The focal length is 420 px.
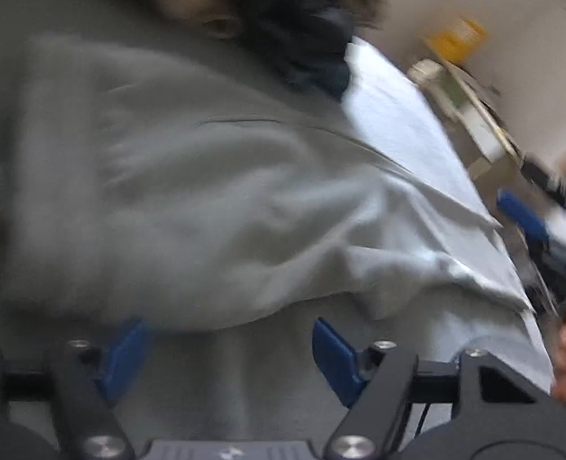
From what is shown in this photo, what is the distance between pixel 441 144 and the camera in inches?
45.09

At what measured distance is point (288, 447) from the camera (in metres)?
0.062

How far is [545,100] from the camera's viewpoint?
198.4 cm

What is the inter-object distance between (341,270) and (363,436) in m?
0.247

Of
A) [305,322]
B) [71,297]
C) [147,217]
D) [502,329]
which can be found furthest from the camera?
[502,329]

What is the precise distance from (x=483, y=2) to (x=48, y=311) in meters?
2.578

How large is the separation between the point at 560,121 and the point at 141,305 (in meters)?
2.440

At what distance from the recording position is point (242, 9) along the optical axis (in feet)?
1.399

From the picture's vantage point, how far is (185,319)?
0.675 feet

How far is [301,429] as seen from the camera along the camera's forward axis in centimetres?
22.4

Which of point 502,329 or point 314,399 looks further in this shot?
point 502,329

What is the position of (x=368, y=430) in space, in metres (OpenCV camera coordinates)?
(0.016, 0.035, 0.067)

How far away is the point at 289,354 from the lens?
0.250 metres

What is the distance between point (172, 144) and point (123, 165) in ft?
0.153

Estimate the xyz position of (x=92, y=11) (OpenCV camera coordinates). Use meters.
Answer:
(-0.153, -0.184, 0.291)

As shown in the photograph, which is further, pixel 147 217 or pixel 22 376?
pixel 147 217

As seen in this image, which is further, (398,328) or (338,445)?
(398,328)

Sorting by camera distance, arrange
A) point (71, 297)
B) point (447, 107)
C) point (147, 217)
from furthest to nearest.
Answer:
point (447, 107) → point (147, 217) → point (71, 297)

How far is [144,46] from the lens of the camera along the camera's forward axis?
317 millimetres

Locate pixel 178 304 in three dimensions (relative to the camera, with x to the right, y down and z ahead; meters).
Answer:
(-0.052, 0.038, 0.205)

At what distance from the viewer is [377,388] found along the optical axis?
0.082m

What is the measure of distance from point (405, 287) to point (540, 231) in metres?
0.137

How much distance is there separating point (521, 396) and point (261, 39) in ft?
1.510
